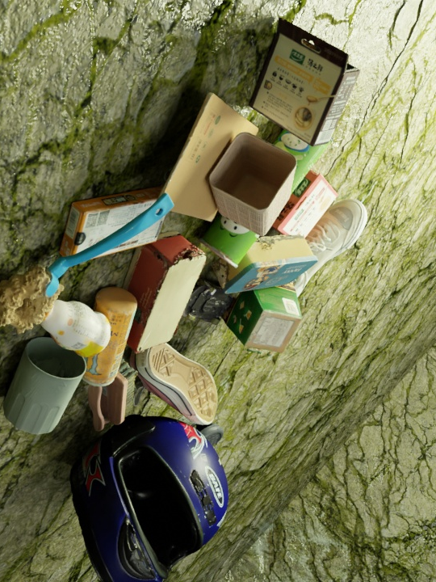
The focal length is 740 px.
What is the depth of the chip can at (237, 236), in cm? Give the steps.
Edges: (324, 142), (230, 265)
True span across the view ≈ 23.0 cm
Span in pixels = √((324 − 230)² + (265 − 142)²) = 155 px
Depth = focal length × true span ÷ span in pixels = 740 × 23.0 ÷ 155 = 109.8 cm
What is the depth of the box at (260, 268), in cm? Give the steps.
Edges: (215, 272), (314, 255)
True span across the view ≈ 16.5 cm
Span in pixels = √((314 − 215)² + (272 − 255)²) = 100 px
Depth = focal length × true span ÷ span in pixels = 740 × 16.5 ÷ 100 = 122.1 cm
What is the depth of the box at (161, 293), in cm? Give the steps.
Edges: (182, 235), (131, 350)
True span across the view ≈ 17.9 cm
Span in pixels = √((182 − 131)² + (350 − 235)²) = 126 px
Depth = focal length × true span ÷ span in pixels = 740 × 17.9 ÷ 126 = 105.1 cm
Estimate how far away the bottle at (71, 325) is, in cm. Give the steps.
Edges: (49, 312), (107, 344)
True span across the view ≈ 8.5 cm
Span in pixels = √((107 − 49)² + (344 − 312)²) = 66 px
Depth = focal length × true span ÷ span in pixels = 740 × 8.5 ÷ 66 = 95.3 cm
